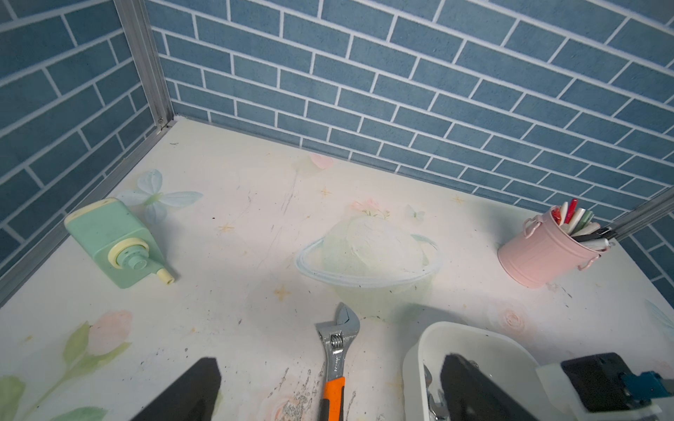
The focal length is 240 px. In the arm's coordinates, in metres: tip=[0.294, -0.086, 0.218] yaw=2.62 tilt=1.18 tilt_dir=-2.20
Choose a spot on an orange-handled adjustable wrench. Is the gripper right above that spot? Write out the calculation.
Orange-handled adjustable wrench: pixel (338, 332)
Where the gripper would land: (279, 407)
Offset right in the picture ≈ 0.064 m
Offset up in the picture ≈ 0.074 m
Picture right, in the arm's axes = (cos(yaw), sin(yaw)) = (cos(2.62), sin(2.62)) = (-0.867, 0.498)
Picture up, in the arm's axes = (-sin(yaw), cos(yaw)) = (-0.498, -0.867)
Move = offset right · picture right + offset up · picture up = 0.064 · (-0.867, 0.498) + 0.074 · (-0.498, -0.867) = (-0.092, -0.032) m
Target = tip + move = (0.294, -0.086) + (-0.092, -0.032) = (0.202, -0.118) m
Length of the move = √((-0.092)² + (-0.032)²) = 0.097 m
Lined up (within 0.02 m)? 0.097 ≥ 0.02, so no
